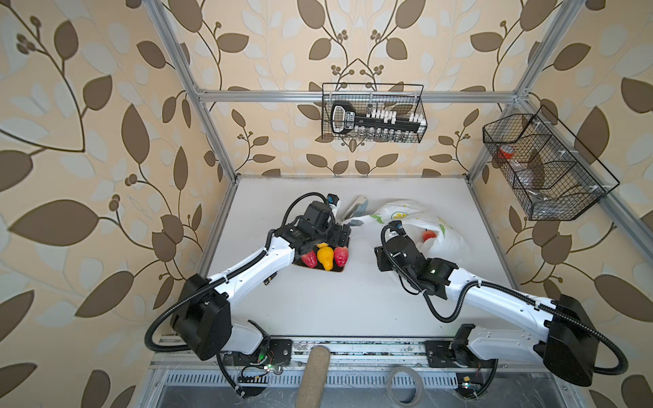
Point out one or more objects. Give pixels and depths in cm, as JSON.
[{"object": "side wire basket", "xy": [554, 177], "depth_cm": 74.1}, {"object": "red item in basket", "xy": [506, 152], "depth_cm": 89.4}, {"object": "tape roll", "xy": [419, 383], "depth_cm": 71.8}, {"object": "cardboard tube roll", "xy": [313, 381], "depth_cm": 67.9}, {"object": "black socket tool set", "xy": [385, 124], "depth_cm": 84.1}, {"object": "rear wire basket", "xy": [345, 117], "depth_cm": 85.0}]
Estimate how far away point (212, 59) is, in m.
0.858
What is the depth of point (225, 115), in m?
1.021
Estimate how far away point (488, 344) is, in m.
0.580
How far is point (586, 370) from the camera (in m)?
0.400
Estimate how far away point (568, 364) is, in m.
0.411
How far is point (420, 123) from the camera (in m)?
0.842
